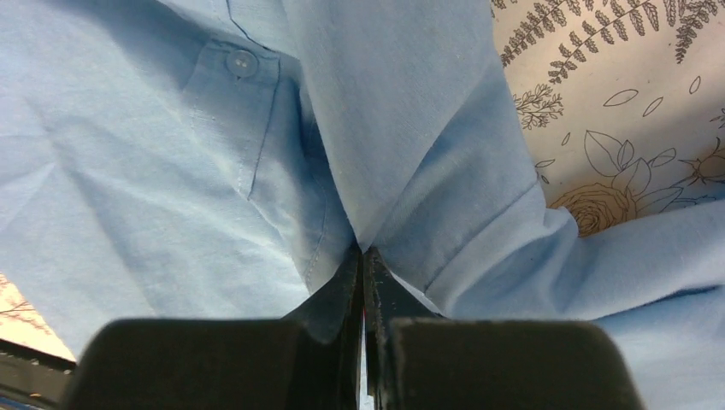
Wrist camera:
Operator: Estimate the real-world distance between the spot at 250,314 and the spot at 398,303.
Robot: Roughly 15.2 cm.
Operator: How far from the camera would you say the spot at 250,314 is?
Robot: Roughly 21.4 cm.
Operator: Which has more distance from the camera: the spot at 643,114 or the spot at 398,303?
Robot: The spot at 643,114.
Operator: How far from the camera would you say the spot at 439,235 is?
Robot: Roughly 13.7 cm.
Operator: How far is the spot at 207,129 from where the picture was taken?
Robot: Roughly 14.8 cm.
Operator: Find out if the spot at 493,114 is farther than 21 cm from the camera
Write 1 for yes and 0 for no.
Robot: 0
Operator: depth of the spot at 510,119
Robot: Roughly 13.6 cm.
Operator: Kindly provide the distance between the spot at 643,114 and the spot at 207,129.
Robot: Roughly 17.6 cm.
